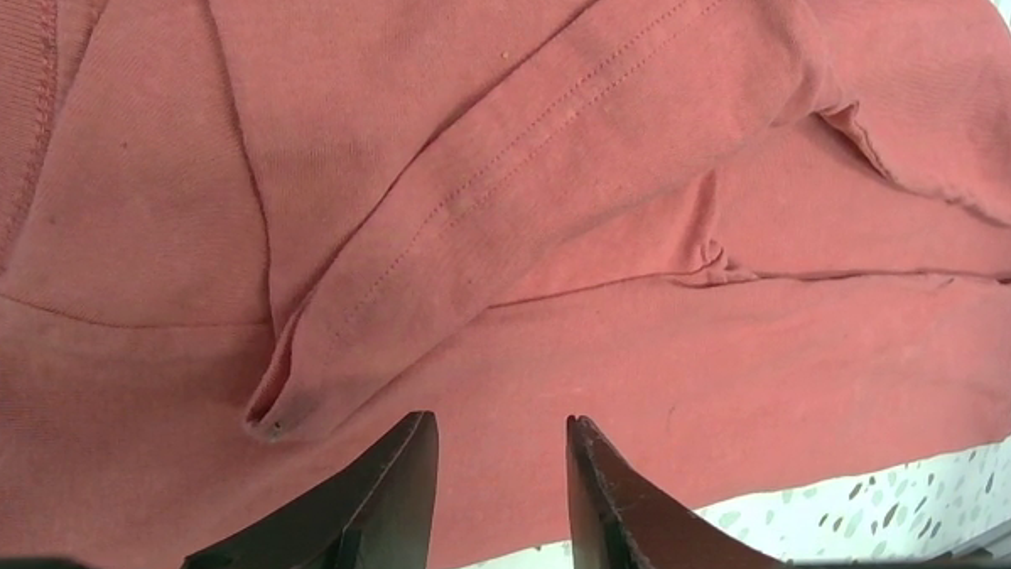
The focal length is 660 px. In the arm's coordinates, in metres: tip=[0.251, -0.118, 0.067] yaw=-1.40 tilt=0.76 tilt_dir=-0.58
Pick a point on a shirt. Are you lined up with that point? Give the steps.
Shirt: at (576, 159)
Where the gripper would land, going straight down: (409, 355)
Gap right in the picture ≈ 0.046 m
Gap up in the picture ≈ 0.054 m
Picture right, in the arm's axes = (cos(yaw), sin(yaw)) = (cos(-1.40), sin(-1.40)) = (0.170, -0.985)
Picture up, in the arm's axes = (-sin(yaw), cos(yaw)) = (0.985, 0.170)
Move = gap right × picture right + gap up × picture up = 0.046 × (0.170, -0.985) + 0.054 × (0.985, 0.170) = (0.061, -0.036) m
Goal = tip + move = (0.251, -0.118) + (0.061, -0.036) = (0.312, -0.154) m
Distance to move = √(0.061² + (-0.036)²) = 0.071 m
Lined up (within 0.02 m)? 0.071 ≥ 0.02, so no
